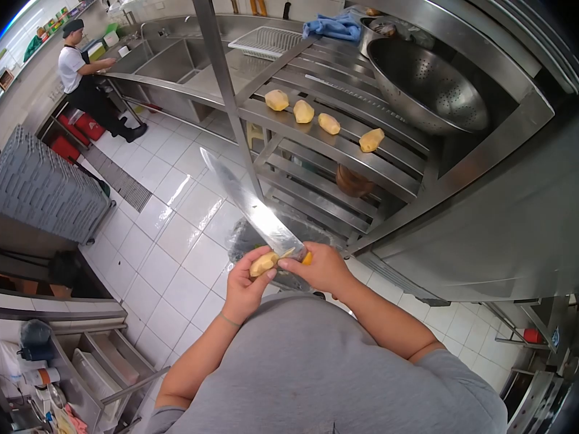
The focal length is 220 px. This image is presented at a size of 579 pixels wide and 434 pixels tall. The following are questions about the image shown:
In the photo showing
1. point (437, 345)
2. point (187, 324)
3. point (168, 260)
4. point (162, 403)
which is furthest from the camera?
point (168, 260)

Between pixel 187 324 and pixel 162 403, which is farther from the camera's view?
pixel 187 324

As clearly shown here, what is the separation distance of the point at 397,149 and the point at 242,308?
0.442 m

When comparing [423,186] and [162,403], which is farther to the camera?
[423,186]

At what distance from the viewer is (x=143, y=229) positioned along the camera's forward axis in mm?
1384

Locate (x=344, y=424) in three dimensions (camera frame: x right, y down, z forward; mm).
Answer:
(58, 208, 145)

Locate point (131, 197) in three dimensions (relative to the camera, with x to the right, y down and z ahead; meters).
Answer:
(-1.255, -0.173, 1.448)

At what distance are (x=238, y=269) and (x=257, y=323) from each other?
0.107 metres

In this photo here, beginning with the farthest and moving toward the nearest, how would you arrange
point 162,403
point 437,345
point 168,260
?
point 168,260 → point 437,345 → point 162,403

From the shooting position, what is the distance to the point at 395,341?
1.043 feet

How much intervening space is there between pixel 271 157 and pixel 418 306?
4.126 ft

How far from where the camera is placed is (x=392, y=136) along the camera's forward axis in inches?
16.90

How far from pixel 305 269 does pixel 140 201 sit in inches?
62.47

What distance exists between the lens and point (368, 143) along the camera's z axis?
1.270 feet

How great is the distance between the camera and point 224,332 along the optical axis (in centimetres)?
36.8

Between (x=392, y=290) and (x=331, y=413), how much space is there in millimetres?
1218

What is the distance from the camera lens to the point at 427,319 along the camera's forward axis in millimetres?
1135

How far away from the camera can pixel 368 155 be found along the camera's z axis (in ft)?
1.338

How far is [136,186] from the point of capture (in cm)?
145.8

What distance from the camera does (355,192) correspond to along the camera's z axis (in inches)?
27.64

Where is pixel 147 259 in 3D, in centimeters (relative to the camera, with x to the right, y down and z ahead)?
(-101.1, 29.2, 133.4)

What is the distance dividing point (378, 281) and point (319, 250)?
38.77 inches
